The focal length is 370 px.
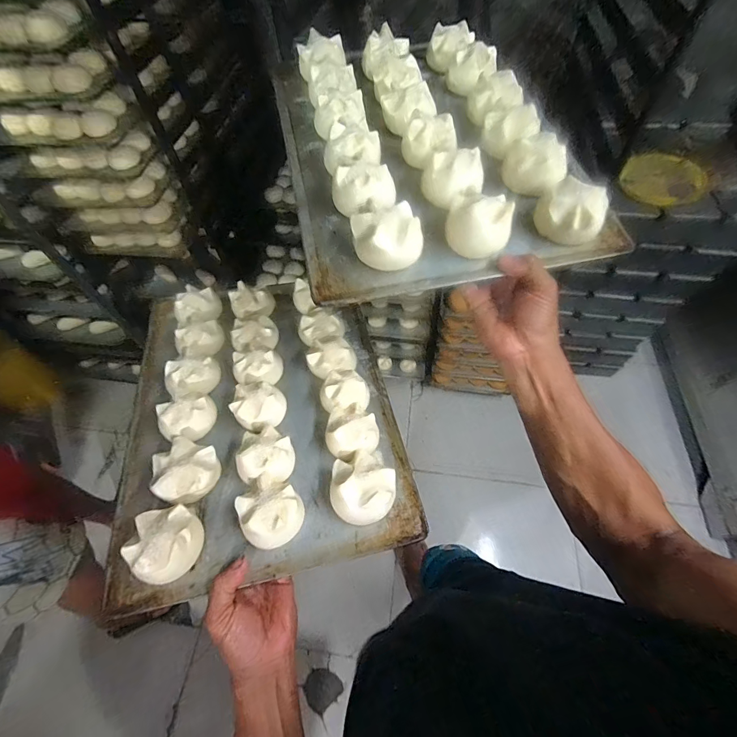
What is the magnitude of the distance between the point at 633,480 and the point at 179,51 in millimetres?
1377

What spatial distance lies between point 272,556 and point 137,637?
1.17 m

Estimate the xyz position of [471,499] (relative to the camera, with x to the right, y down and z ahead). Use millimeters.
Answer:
(388, 493, 1382)

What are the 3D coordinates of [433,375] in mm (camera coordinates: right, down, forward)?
(256, 26, 1452)

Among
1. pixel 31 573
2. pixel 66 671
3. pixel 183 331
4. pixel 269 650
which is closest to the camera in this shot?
pixel 269 650

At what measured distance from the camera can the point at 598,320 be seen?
1279 millimetres

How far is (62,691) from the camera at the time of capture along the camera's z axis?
115.5 centimetres

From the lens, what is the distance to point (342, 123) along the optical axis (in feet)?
1.33

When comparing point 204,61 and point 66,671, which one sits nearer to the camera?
point 204,61

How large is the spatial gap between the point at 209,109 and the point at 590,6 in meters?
1.10

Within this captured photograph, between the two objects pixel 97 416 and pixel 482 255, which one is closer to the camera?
pixel 482 255

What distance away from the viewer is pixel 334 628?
1.13m

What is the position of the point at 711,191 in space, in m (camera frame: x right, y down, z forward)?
(0.854, -0.440, 0.914)

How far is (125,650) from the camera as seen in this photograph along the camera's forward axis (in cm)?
112.6

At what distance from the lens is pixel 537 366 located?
36.5cm

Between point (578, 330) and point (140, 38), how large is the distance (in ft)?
5.04

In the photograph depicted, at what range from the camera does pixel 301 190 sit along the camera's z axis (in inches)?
16.09

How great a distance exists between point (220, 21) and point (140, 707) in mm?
2003

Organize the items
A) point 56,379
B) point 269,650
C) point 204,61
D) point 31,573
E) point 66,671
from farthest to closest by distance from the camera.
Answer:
point 56,379, point 66,671, point 204,61, point 31,573, point 269,650

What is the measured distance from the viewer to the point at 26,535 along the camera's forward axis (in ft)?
2.39

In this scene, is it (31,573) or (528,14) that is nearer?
(31,573)

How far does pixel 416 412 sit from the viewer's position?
59.60 inches

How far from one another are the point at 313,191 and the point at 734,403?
4.798 feet
